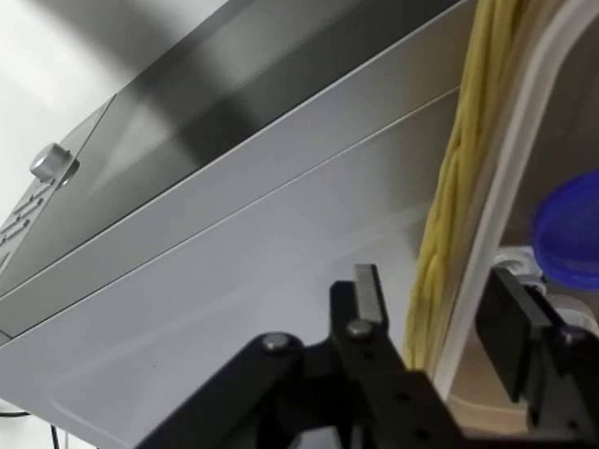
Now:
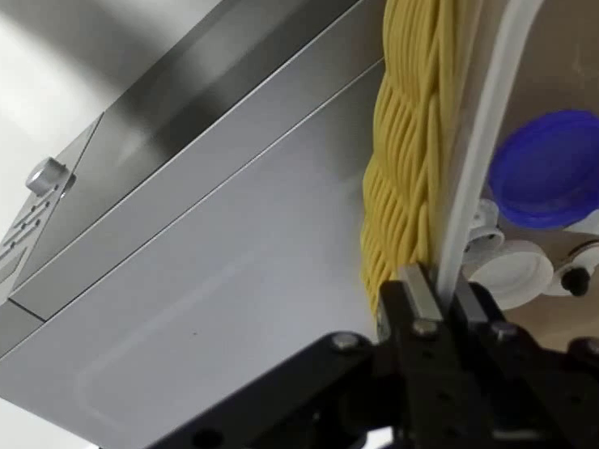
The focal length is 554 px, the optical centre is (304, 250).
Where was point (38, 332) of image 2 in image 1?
[6, 346]
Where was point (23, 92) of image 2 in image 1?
[39, 65]
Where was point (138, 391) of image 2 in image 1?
[105, 402]
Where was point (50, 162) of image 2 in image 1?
[54, 148]
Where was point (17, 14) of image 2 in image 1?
out of view
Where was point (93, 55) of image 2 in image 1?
[108, 35]
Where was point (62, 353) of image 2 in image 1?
[32, 364]
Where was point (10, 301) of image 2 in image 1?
out of view
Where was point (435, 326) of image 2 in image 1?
on the gripper
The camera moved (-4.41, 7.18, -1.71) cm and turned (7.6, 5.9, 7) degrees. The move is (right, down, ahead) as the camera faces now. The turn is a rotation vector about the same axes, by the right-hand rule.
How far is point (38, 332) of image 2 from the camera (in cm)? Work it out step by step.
Match in image 1: (6, 346)
Lens distortion: small
With the camera's turn undone = (6, 346) rotated by (-7.6, -5.9, -7) degrees = (-65, 477)
Disparity in y = 477 - 332 = 145 px
Pixels from centre = 477 - 250 = 227 px
Depth = (focal length × move down - pixels from centre × move ahead) / disparity = (554 × 7.18 - 227 × (-1.71)) / 145 = (3977.72 - (-388.17)) / 145 = 4365.89 / 145 = 30.1 cm
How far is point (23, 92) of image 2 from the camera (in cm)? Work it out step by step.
Match in image 1: (39, 65)
Lens distortion: small
With the camera's turn undone = (39, 65) rotated by (-7.6, -5.9, -7) degrees = (-42, 173)
Disparity in y = 173 - 92 = 81 px
Pixels from centre = 173 - 250 = -77 px
Depth = (focal length × move down - pixels from centre × move ahead) / disparity = (554 × 7.18 - (-77) × (-1.71)) / 81 = (3977.72 - 131.67) / 81 = 3846.05 / 81 = 47.5 cm
